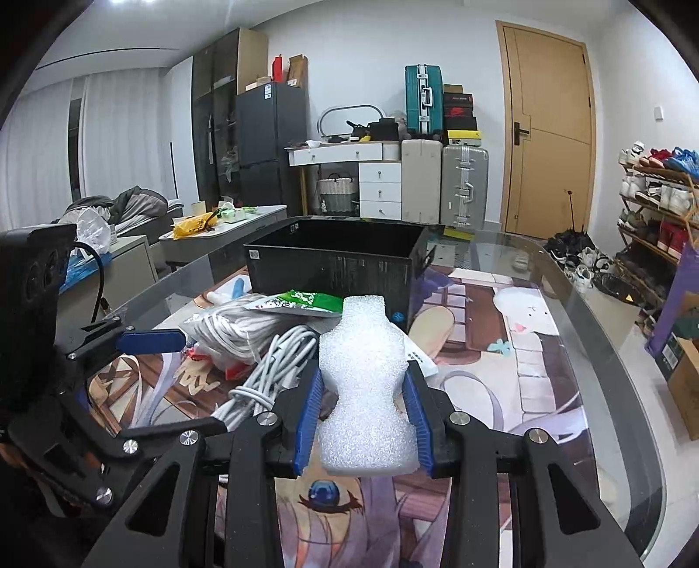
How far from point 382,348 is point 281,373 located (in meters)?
0.083

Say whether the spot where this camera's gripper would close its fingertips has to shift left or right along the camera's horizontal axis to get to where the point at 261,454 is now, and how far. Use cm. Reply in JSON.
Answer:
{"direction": "left", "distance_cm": 2.9}

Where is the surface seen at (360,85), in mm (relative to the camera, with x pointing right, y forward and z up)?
(-18, 1891, 2029)

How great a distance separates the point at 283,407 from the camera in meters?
0.086

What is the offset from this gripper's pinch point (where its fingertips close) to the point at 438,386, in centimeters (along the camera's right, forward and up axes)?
(5.6, 6.0, -2.6)

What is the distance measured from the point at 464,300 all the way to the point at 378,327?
0.206 m

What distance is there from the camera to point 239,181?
2.341 metres

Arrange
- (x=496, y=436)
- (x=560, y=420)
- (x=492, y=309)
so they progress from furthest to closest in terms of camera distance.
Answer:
1. (x=492, y=309)
2. (x=560, y=420)
3. (x=496, y=436)

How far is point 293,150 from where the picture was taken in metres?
2.006

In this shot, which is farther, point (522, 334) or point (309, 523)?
point (522, 334)

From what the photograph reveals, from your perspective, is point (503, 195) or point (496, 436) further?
point (503, 195)

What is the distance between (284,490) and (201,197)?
337.8 cm

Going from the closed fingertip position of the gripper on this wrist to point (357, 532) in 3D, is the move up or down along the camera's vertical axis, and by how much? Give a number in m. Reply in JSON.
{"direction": "down", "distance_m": 0.080}

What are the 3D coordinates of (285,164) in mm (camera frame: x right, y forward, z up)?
(-702, 2128, 1251)

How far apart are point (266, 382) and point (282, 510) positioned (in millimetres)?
83

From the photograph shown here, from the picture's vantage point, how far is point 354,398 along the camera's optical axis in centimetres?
10.1

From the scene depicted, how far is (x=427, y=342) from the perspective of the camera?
0.235 meters

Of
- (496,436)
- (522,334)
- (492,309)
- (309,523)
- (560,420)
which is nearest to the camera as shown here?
(496,436)

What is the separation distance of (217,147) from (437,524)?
10.708ft

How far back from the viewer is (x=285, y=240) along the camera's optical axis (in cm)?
32.8

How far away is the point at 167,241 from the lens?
1117 mm

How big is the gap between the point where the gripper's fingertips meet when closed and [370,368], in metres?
0.021

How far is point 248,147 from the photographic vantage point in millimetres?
2076

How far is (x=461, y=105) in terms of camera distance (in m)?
1.548

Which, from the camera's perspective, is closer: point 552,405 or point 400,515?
point 400,515

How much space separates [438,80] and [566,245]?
5.415 feet

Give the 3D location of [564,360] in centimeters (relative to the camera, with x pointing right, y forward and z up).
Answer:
(19.3, 19.8, -5.5)
